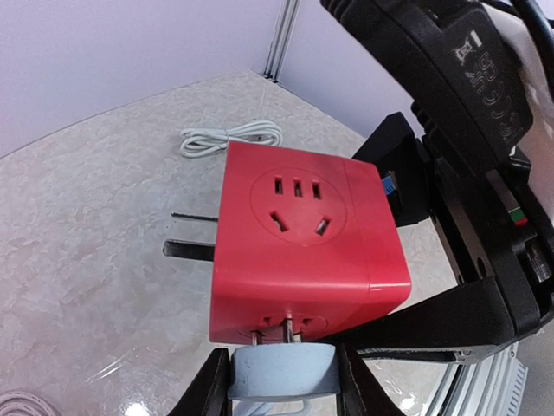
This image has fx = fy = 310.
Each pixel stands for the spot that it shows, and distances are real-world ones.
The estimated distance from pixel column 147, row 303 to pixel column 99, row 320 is 5.8 cm.
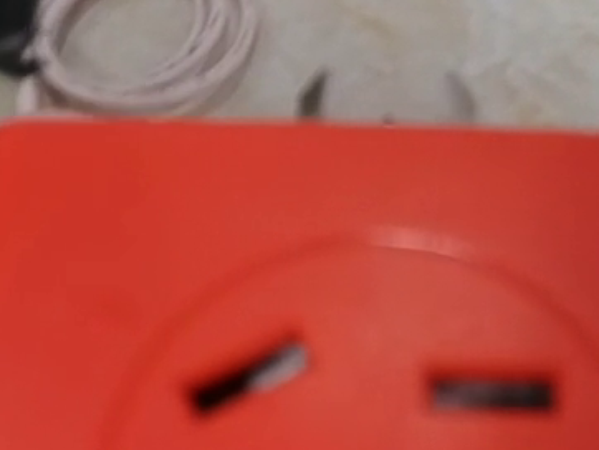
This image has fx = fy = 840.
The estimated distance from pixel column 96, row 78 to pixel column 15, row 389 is 34.0 cm.
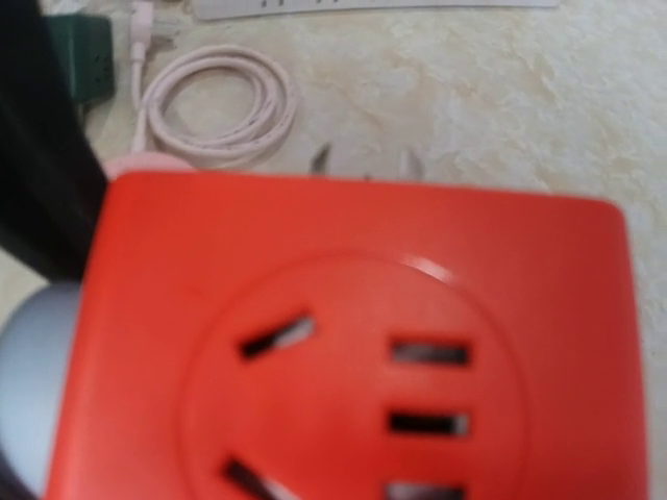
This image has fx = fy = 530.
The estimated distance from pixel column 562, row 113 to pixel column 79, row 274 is 36.3 cm.
